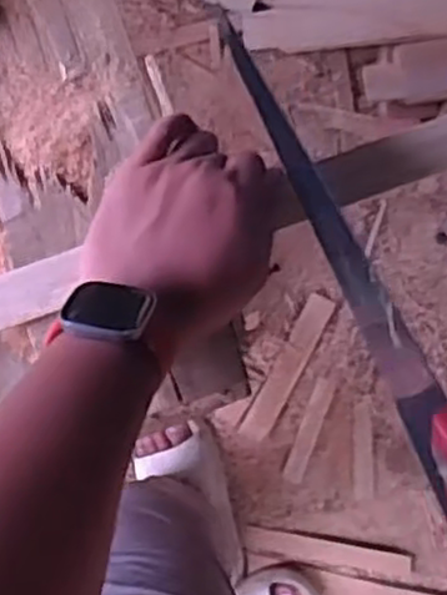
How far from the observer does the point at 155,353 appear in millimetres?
444

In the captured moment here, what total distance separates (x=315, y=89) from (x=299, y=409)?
0.460 m

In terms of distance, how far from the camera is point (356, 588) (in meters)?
1.232

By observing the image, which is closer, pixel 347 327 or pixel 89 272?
pixel 89 272

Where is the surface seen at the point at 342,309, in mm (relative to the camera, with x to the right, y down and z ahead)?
(164, 18, 1228)

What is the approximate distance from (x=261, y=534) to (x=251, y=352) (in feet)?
0.888

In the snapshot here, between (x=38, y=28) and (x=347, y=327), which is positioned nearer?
(x=38, y=28)

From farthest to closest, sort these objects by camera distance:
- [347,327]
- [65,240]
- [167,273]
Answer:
1. [347,327]
2. [65,240]
3. [167,273]

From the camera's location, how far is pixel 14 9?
577mm

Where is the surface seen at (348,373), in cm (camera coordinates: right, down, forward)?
(17.1, 10.5, 121.4)

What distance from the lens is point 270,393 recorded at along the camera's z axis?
124.3 centimetres

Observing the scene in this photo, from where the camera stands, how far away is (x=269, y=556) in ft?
4.162

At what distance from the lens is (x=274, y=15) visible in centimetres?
126.0

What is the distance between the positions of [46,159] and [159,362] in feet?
0.563

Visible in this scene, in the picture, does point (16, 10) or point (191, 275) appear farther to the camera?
point (16, 10)

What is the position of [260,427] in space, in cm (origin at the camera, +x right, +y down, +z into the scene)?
(5.2, 18.6, 125.1)

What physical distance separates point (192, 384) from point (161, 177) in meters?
0.126

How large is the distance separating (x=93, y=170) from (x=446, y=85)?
82.3 centimetres

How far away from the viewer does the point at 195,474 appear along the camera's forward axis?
4.005 feet

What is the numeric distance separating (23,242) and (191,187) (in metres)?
0.117

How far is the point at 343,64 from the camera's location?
1270 millimetres

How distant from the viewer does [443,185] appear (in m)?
1.238

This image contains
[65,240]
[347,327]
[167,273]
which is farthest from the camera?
[347,327]
